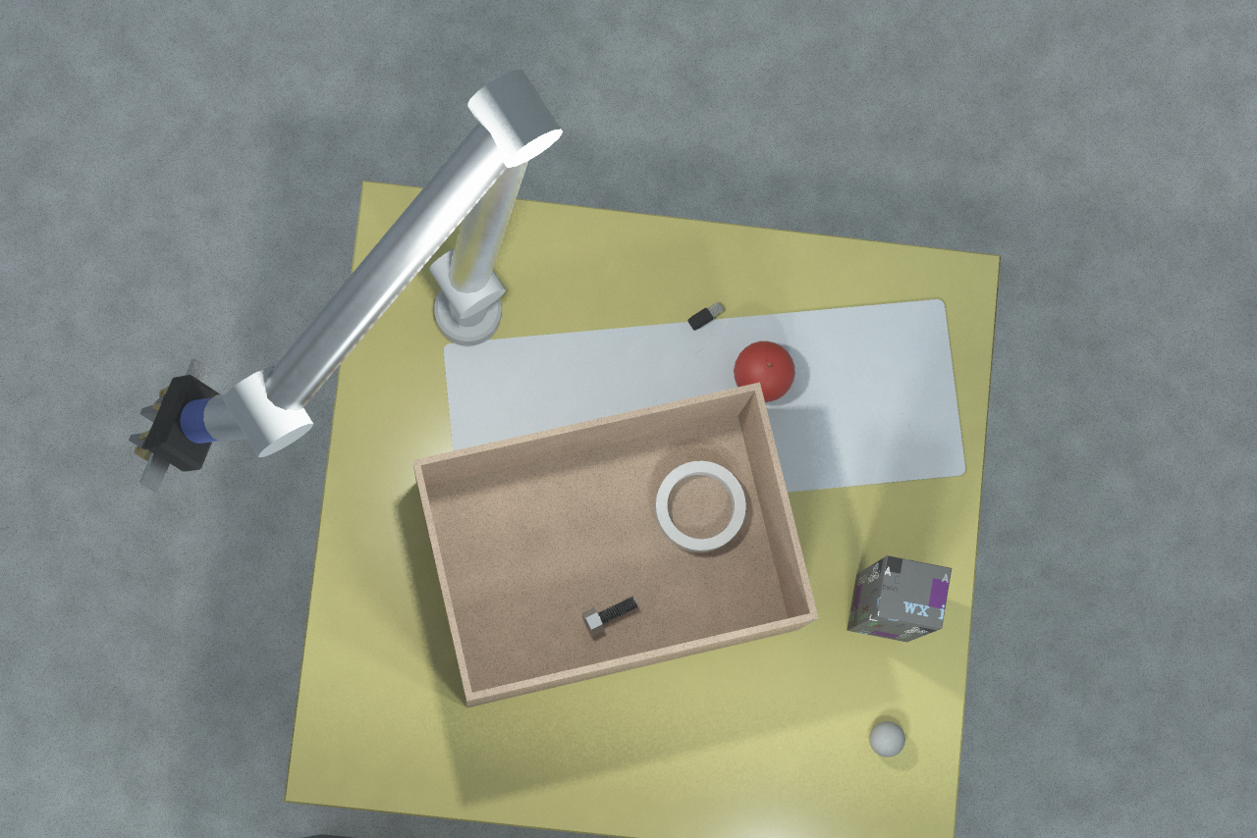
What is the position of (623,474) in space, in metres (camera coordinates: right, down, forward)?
(-0.006, 0.063, 2.692)

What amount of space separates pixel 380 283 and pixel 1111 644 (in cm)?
189.3

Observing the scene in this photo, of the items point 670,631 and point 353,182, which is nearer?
point 670,631

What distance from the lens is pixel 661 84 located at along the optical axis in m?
3.743

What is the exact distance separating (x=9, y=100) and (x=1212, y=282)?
1898mm

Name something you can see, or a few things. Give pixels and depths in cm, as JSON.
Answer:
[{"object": "ball", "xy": [887, 739], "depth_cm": 262.8}]

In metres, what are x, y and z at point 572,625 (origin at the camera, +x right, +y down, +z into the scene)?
(-0.063, 0.231, 2.660)

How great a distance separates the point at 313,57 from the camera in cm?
371.4

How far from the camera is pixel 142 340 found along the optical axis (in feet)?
11.892

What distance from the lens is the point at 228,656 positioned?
3.556m

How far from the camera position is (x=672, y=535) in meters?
2.660

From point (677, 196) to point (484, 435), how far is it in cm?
111.3

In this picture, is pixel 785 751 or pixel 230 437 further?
pixel 785 751

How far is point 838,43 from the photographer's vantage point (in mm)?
3772

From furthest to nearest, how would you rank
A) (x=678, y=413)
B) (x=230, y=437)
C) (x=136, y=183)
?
1. (x=136, y=183)
2. (x=678, y=413)
3. (x=230, y=437)

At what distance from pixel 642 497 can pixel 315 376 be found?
655mm

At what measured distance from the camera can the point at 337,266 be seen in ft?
12.017

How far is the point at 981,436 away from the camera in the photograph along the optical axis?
273.1cm
